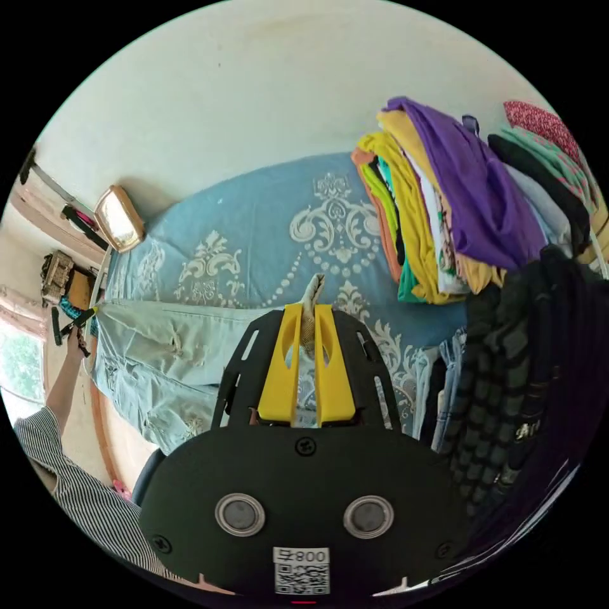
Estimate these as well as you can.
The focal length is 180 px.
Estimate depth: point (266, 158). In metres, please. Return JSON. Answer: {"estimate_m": 0.475}
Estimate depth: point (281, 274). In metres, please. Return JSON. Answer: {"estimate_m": 0.380}
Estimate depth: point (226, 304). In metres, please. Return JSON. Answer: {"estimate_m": 0.397}
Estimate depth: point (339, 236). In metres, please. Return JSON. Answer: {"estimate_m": 0.370}
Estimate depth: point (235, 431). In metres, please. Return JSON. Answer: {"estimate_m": 0.047}
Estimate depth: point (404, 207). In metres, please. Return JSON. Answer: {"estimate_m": 0.204}
